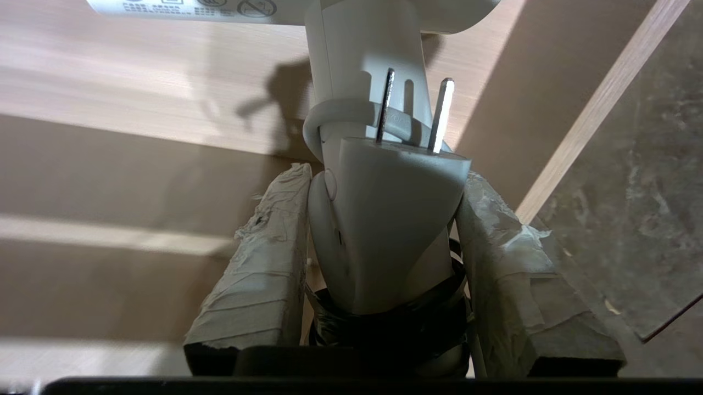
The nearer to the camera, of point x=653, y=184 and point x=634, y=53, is point x=634, y=53.
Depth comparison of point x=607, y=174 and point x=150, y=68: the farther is point x=607, y=174.
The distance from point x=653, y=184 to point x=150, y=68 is 39.8 centimeters.
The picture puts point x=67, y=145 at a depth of 28.5 centimeters.
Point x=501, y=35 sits 28.0 centimeters from the camera.
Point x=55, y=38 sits 25.0 centimeters from the camera.
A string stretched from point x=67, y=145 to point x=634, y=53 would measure 39.5 centimeters.
